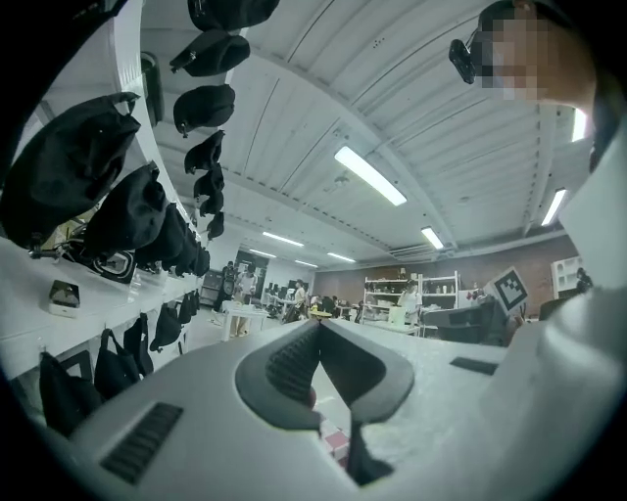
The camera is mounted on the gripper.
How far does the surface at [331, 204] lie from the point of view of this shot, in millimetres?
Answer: approx. 2858 mm
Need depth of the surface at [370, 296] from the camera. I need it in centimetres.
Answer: approx. 476.3 cm
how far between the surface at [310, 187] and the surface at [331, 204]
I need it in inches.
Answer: approx. 24.0 in
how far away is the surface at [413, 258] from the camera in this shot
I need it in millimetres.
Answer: approx. 4040 mm
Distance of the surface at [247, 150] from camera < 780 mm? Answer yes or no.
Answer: no
